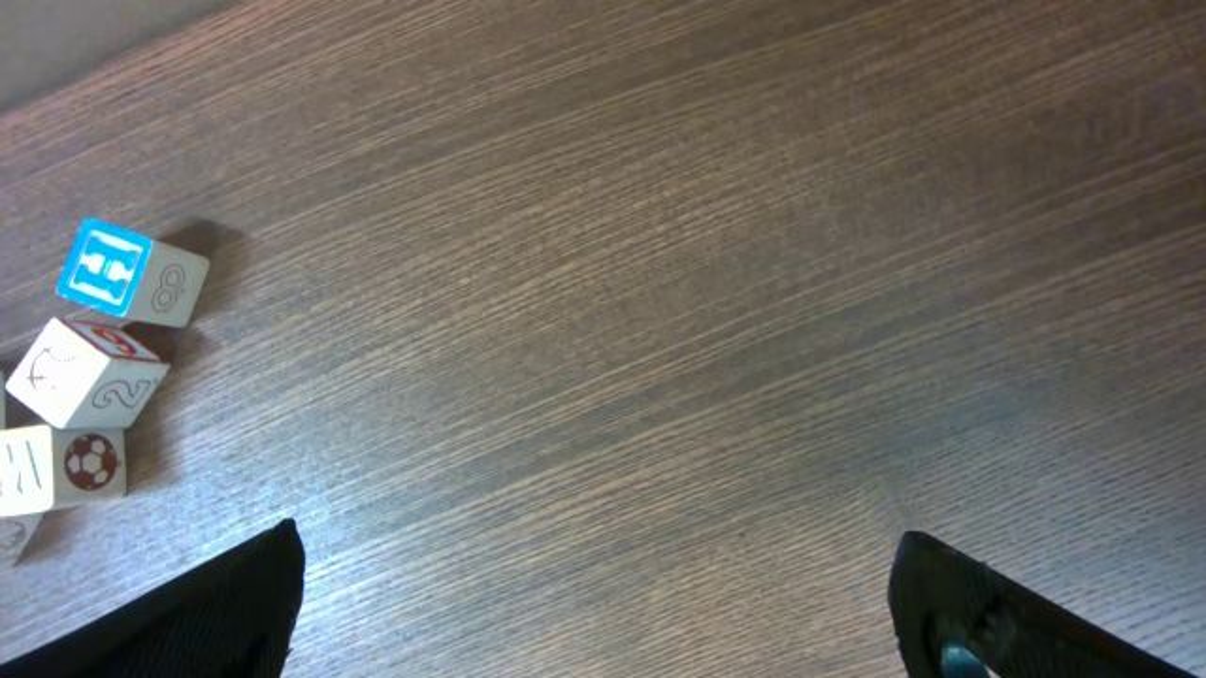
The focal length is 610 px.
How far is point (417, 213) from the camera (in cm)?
24.1
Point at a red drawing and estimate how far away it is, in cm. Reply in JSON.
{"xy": [89, 462], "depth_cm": 22.3}
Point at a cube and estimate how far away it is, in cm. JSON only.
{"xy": [132, 275], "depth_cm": 21.6}
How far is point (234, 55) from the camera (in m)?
0.26
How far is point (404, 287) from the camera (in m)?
0.24
